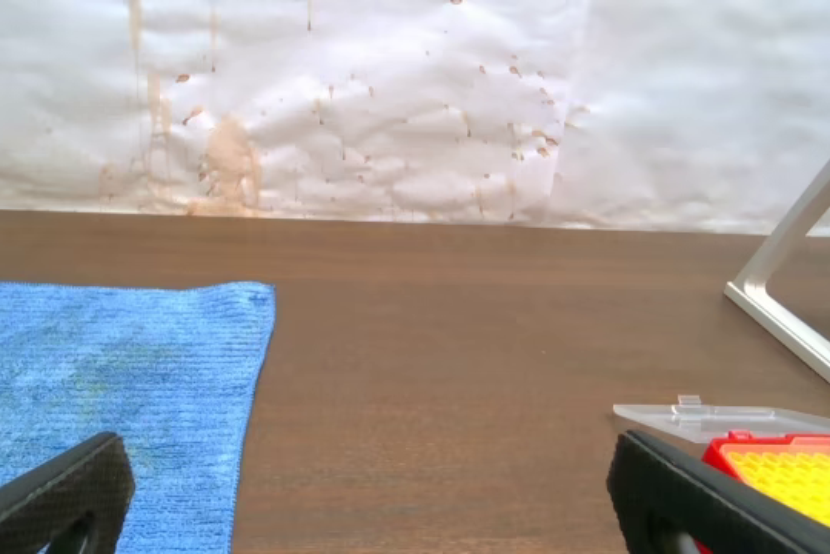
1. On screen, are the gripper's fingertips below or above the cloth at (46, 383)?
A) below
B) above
A) below
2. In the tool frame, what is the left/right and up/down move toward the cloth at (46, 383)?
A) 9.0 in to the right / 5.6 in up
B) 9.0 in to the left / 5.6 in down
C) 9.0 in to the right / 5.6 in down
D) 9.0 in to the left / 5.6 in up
B) 9.0 in to the left / 5.6 in down
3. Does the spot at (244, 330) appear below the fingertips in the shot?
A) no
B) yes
A) no
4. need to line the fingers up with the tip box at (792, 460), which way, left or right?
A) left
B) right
B) right
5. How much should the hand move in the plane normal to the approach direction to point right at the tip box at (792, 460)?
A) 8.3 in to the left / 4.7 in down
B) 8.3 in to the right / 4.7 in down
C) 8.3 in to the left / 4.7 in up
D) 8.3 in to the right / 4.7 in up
B) 8.3 in to the right / 4.7 in down
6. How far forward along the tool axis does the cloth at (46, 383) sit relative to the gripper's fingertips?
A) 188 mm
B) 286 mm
A) 188 mm
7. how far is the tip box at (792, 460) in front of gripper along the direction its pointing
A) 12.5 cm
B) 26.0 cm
A) 12.5 cm
